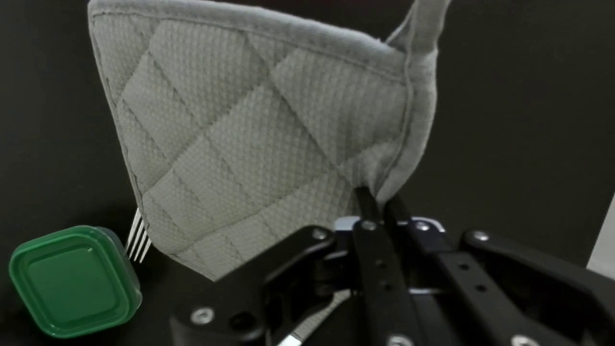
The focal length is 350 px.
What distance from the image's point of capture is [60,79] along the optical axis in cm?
29.1

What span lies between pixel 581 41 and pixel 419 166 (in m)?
0.153

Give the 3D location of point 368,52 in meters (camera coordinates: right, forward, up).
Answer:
(0.022, 0.133, 0.046)

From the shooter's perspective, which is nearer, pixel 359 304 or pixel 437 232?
pixel 359 304

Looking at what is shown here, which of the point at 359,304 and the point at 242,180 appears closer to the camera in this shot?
the point at 359,304

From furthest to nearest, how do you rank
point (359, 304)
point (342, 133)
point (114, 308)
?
point (114, 308) → point (342, 133) → point (359, 304)

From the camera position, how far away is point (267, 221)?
194mm

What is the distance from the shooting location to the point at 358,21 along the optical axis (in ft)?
0.903

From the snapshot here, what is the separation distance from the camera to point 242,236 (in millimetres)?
211

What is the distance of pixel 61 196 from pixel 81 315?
0.340ft

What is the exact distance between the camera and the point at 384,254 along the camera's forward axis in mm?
103

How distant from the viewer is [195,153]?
0.196m

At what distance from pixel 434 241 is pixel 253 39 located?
0.355ft

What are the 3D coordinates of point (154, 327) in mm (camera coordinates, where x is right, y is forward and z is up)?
(-148, 335, -146)

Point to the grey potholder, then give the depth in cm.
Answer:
(260, 115), 16.5 cm

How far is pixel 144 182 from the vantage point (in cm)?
23.3

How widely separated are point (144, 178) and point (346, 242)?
0.162 meters

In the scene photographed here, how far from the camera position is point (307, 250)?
11.1 centimetres
